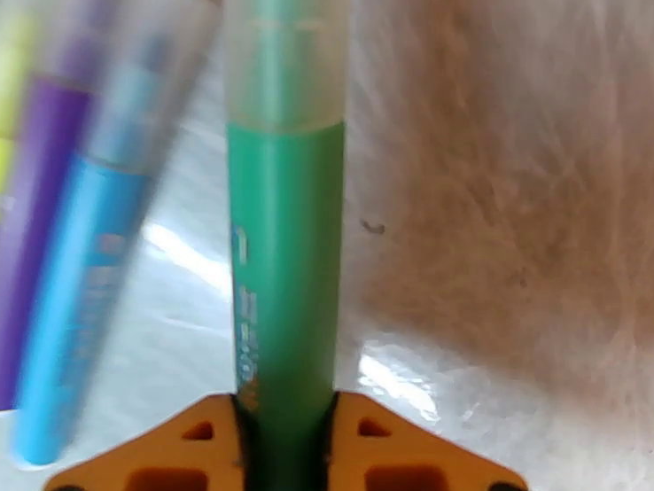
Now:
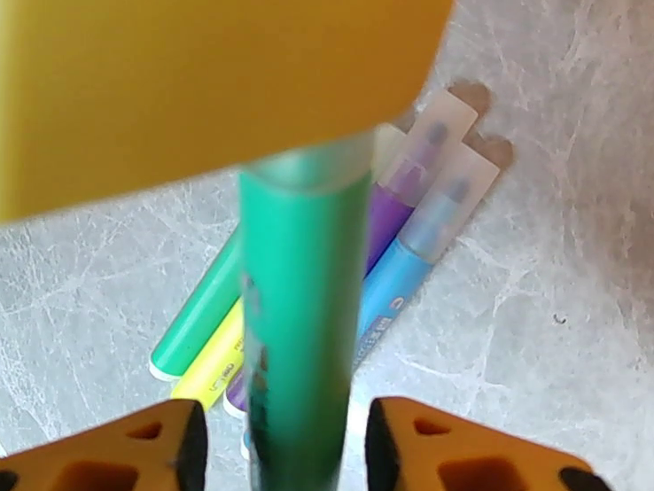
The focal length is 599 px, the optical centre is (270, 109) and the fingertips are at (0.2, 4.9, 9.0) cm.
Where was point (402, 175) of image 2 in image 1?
[70, 50]
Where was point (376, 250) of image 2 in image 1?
[53, 173]
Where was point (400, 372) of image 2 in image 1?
[162, 335]
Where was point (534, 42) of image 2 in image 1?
out of view
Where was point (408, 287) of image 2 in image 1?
[120, 216]
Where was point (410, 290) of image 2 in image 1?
[126, 219]
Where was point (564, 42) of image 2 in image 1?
out of view
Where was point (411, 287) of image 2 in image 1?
[126, 215]
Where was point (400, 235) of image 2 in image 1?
[79, 142]
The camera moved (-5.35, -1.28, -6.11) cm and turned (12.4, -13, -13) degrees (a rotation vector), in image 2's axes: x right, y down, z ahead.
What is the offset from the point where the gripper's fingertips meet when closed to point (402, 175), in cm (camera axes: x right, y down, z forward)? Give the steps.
Same point in image 1: (70, 50)
Lens distortion: small
With the camera's turn undone = (70, 50) rotated by (-12.4, 13, 13) degrees = (215, 153)
Shift in x = 215 − 402 = -187 px
Pixels from centre = 215 − 270 = -55 px
Depth = (focal length × move right − pixels from centre × move ahead) ÷ shift = (599 × (-5.35) − (-55) × (-6.11)) ÷ (-187) = (-3204.65 − 336.05) ÷ (-187) = -3540.7 ÷ (-187) = 18.9 cm
Right of the camera = (x − centre x) × depth ÷ focal length = (402 − 270) × 18.9 ÷ 599 = 4.2 cm
Down from the camera = (y − centre y) × depth ÷ focal length = (175 − 109) × 18.9 ÷ 599 = 2.1 cm
Offset = (right, down, depth) − fingertips = (4.2, 2.1, 18.9) − (0.2, 4.9, 9.0) = (4.0, -2.8, 9.9) cm
Is that point where the fingertips would close? no
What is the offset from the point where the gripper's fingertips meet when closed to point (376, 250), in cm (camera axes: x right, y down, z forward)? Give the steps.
Same point in image 1: (53, 173)
Lens distortion: small
With the camera's turn undone = (53, 173) rotated by (-12.4, 13, 13) degrees = (168, 266)
Shift in x = 168 − 376 = -208 px
Pixels from centre = 168 − 270 = -102 px
Depth = (focal length × move right − pixels from centre × move ahead) ÷ shift = (599 × (-5.35) − (-102) × (-6.11)) ÷ (-208) = (-3204.65 − 623.22) ÷ (-208) = -3827.87 ÷ (-208) = 18.4 cm
Right of the camera ≈ 3.3 cm
Down from the camera ≈ 4.5 cm
Offset = (right, down, depth) − fingertips = (3.3, 4.5, 18.4) − (0.2, 4.9, 9.0) = (3.1, -0.4, 9.4) cm
Is that point where the fingertips would close? no
